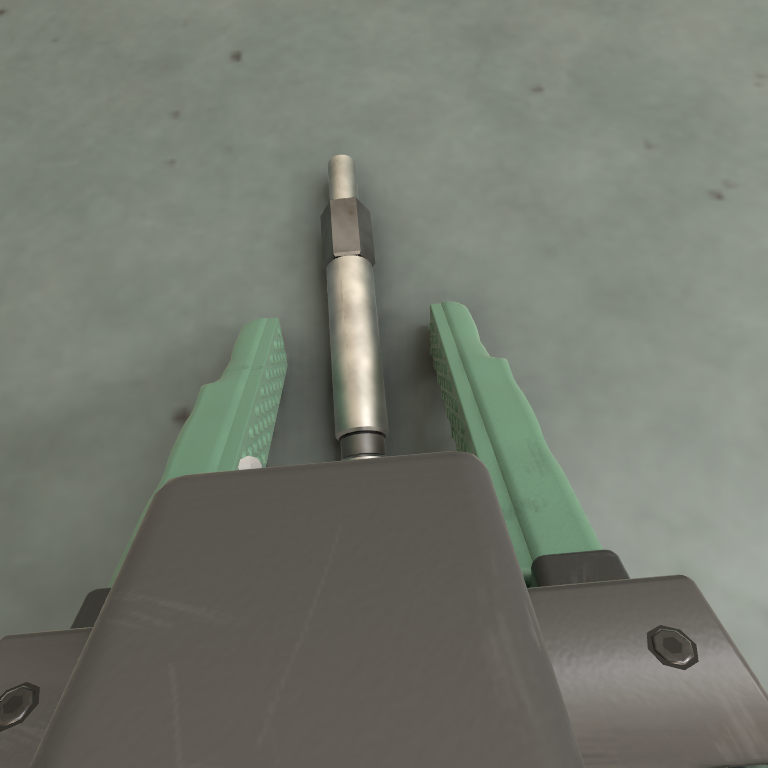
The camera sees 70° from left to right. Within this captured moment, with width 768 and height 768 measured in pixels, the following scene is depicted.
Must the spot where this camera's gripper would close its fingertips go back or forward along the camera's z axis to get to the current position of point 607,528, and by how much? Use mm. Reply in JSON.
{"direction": "back", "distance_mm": 19}

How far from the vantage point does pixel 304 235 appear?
0.193m

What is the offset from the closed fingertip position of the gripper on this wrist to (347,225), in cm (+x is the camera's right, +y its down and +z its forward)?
(-0.3, -3.6, 0.6)

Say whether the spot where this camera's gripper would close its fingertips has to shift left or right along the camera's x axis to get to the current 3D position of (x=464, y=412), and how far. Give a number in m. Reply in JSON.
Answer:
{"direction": "right", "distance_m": 0.025}

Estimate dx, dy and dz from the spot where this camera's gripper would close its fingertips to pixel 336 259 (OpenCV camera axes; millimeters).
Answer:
(-7, -24, 2)

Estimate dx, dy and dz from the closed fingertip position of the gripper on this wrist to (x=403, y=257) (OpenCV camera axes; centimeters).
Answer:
(1.5, -2.9, 2.0)

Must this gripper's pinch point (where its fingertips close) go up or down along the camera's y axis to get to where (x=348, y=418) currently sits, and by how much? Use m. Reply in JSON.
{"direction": "down", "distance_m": 0.024}

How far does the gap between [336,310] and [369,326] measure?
11mm

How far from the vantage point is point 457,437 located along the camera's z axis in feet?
0.395

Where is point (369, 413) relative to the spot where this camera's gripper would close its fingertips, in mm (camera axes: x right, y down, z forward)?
(4, 23, -19)

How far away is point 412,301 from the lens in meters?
0.180

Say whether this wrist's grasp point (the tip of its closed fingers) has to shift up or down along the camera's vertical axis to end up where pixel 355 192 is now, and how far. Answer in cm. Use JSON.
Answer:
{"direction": "up", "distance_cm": 5.0}

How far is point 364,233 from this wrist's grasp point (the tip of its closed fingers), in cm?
3.5

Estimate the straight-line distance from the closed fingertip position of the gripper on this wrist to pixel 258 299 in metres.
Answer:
0.039

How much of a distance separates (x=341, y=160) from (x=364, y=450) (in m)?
0.105

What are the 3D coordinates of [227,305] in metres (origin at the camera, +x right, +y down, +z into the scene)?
(-0.052, -0.026, 0.182)

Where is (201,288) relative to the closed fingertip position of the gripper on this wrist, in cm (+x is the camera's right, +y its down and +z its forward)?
(-5.4, -1.8, 1.8)

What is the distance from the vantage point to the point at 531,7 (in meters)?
0.239

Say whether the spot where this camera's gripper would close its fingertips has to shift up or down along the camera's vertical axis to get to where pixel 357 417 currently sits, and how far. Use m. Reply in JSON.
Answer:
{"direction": "down", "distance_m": 0.024}
